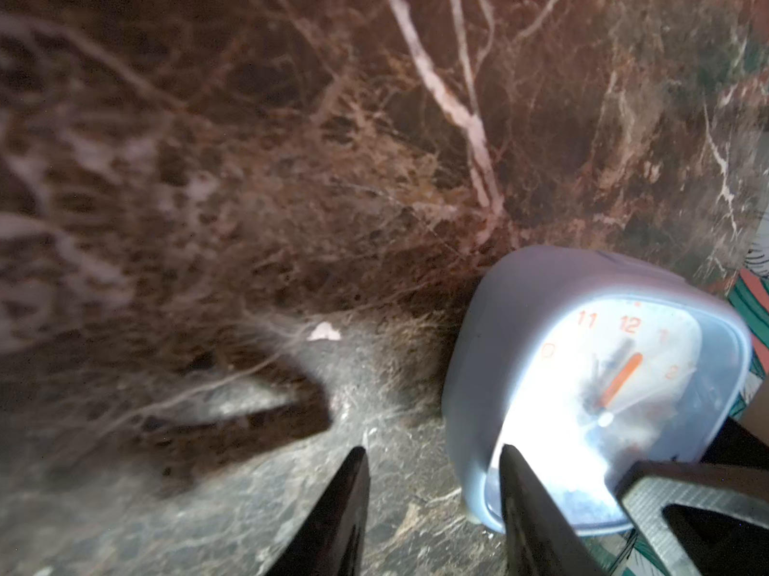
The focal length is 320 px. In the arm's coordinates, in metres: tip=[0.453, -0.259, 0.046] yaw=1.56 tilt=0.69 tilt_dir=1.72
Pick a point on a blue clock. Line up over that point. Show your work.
Blue clock: at (592, 378)
Where the gripper would land: (385, 411)
Error right in the image ≈ 0.069 m
Error up in the image ≈ 0.003 m
Image right, in the arm's axes = (cos(yaw), sin(yaw)) = (cos(1.56), sin(1.56)) = (0.011, 1.000)
Image up, in the arm's axes = (-sin(yaw), cos(yaw)) = (-1.000, 0.011)
Move = error right × image right + error up × image up = 0.069 × (0.011, 1.000) + 0.003 × (-1.000, 0.011) = (-0.002, 0.069) m
Goal = tip + move = (0.453, -0.259) + (-0.002, 0.069) = (0.451, -0.190) m
Distance to move = √((-0.002)² + 0.069²) = 0.069 m
Already lined up (within 0.02 m)? 0.069 ≥ 0.02, so no
